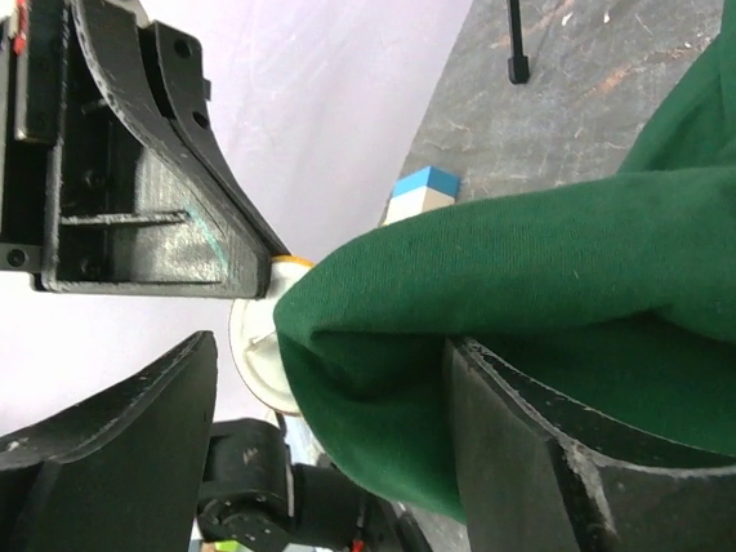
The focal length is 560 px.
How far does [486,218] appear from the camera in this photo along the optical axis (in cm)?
13.2

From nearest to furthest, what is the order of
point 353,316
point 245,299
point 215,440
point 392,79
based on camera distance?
point 353,316, point 245,299, point 215,440, point 392,79

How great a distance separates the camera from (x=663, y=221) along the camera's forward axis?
130 millimetres

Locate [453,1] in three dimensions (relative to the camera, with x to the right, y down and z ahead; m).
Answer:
(0.099, -0.321, 0.660)

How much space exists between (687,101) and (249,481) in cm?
35.4

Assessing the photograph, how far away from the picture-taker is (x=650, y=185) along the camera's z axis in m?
0.14

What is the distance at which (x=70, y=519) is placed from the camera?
0.06m

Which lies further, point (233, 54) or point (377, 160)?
point (377, 160)

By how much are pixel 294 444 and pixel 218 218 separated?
517 millimetres

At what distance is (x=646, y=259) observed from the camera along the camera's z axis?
0.407 feet

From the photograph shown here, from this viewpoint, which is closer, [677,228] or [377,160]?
[677,228]

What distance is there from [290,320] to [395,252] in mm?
30

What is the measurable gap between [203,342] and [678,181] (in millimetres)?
125

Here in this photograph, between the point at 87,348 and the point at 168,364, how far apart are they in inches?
24.58

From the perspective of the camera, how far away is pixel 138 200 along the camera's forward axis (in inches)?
6.97

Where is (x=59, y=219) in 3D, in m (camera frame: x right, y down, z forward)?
(-0.100, -0.018, 0.174)

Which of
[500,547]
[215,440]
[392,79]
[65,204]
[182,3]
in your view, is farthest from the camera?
[392,79]

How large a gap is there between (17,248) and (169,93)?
72mm

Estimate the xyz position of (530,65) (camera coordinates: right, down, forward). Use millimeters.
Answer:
(130, -171, 459)

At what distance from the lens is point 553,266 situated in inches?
4.86

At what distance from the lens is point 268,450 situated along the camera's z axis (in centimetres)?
41.5

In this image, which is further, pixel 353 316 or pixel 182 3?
pixel 182 3

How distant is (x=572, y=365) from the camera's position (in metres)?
0.14
